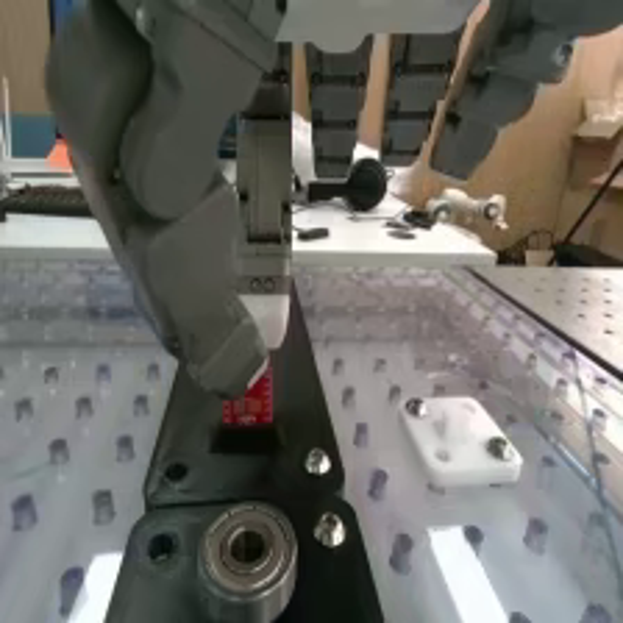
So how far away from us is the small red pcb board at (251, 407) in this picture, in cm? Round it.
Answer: 15
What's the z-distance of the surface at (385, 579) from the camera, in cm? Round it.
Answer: 11
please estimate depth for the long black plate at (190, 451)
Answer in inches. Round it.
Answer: 6
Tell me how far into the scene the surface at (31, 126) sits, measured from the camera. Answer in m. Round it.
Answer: 2.12
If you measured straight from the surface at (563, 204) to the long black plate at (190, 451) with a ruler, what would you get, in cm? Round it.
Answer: 342
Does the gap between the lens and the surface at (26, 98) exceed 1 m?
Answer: Yes
